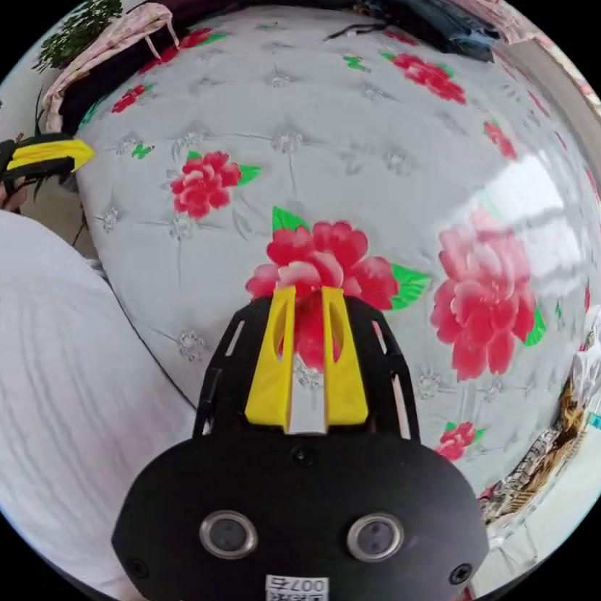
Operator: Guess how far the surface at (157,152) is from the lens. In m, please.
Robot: Roughly 0.234 meters from the viewpoint.
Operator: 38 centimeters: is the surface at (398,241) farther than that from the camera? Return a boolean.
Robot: False
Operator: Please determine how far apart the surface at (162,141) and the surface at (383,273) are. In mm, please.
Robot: About 413 millimeters.
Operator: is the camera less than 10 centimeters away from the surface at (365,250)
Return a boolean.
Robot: False
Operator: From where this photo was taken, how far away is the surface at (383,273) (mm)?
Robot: Its depth is about 235 millimeters.
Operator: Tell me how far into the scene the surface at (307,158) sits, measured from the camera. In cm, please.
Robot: I'd estimate 23.2 centimeters.
